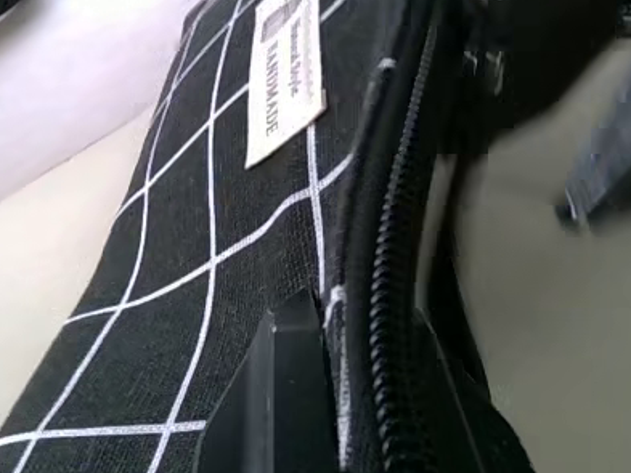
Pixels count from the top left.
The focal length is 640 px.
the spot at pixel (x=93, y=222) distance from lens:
7.6 in.
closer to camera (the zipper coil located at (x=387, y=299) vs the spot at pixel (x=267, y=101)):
The zipper coil located at (x=387, y=299).
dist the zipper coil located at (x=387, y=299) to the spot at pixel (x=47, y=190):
6.7 in.
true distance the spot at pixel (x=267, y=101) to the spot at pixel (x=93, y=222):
3.1 in.
